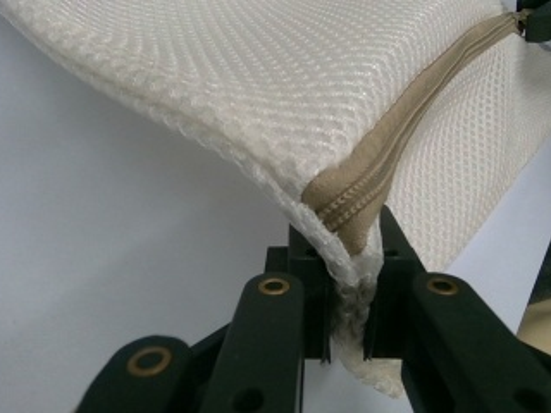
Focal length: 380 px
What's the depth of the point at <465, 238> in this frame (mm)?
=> about 152 millimeters
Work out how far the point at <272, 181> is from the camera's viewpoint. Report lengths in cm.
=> about 8 centimeters
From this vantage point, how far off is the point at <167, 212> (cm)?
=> about 13 centimeters
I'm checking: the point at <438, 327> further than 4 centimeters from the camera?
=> yes
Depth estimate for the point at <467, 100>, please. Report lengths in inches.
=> about 7 inches
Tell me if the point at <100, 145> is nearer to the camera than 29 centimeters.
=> yes
